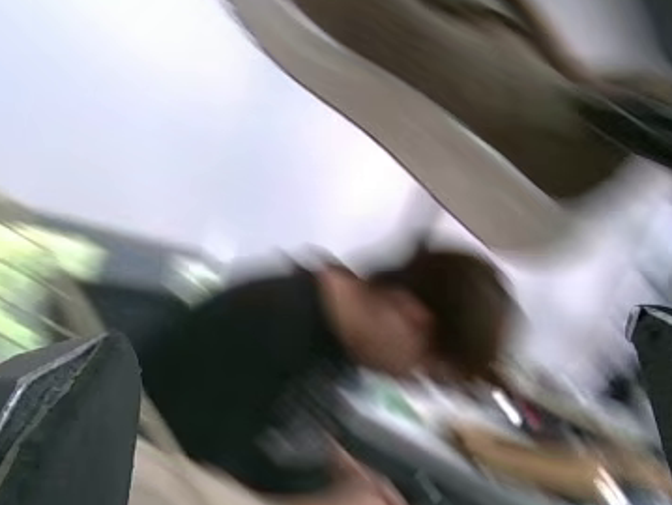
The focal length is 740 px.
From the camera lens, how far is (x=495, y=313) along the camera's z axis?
3.043 ft

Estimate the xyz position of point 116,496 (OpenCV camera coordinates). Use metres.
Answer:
(-0.026, 0.029, 0.086)

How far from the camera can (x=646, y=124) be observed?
0.934 ft

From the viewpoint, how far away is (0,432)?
0.209 ft

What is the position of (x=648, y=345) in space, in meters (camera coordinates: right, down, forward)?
(0.041, 0.012, 0.099)

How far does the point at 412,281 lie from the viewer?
0.943 m

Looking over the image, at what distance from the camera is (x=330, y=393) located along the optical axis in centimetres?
91.4

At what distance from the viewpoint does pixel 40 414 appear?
68 mm

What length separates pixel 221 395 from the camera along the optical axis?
89.2cm

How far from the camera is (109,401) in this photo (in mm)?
85

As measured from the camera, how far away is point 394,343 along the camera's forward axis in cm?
92.1

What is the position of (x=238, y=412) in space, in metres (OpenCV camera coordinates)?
(-0.117, 0.194, 0.886)
